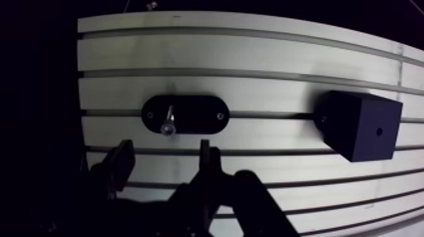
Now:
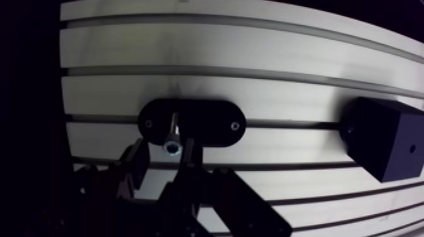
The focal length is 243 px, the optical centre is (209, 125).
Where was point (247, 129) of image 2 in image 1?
[231, 119]
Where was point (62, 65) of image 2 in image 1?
[79, 69]
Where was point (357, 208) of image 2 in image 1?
[340, 194]
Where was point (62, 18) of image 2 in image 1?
[79, 30]
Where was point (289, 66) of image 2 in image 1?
[265, 66]
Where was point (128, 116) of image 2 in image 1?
[133, 110]
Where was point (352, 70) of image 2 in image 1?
[322, 67]
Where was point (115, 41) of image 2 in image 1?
[123, 49]
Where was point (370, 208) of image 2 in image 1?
[353, 195]
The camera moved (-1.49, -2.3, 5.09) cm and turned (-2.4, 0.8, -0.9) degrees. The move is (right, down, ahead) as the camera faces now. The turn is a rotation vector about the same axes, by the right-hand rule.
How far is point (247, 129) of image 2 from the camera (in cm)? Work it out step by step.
Match in image 1: (231, 119)
Lens distortion: small
Corrected for the turn = (231, 119) rotated by (2.4, -0.8, 0.9) degrees = (228, 109)
Parallax in y = 109 − 129 = -20 px
Pixels from centre = 109 − 125 = -16 px
Depth = (focal length × move down − pixels from centre × move ahead) / parallax = (243 × (-2.3) − (-16) × 5.09) / (-20) = (-558.9 − (-81.44)) / (-20) = -477.46 / (-20) = 23.9 cm
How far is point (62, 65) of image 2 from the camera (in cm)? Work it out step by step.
Match in image 1: (79, 69)
Lens distortion: too large to triangulate
Estimated depth ≈ 21.3 cm
